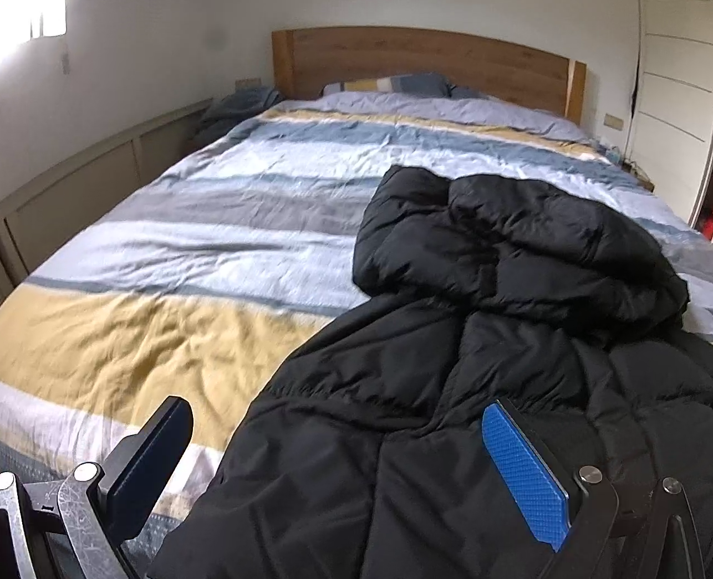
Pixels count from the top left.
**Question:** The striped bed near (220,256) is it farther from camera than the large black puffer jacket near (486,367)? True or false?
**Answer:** True.

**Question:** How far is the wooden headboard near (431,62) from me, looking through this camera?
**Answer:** 1573 mm.

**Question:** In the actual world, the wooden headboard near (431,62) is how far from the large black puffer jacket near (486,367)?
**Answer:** 1910 mm.

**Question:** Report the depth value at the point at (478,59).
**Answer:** 1519 mm.

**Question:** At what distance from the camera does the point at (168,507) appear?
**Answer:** 194 mm.

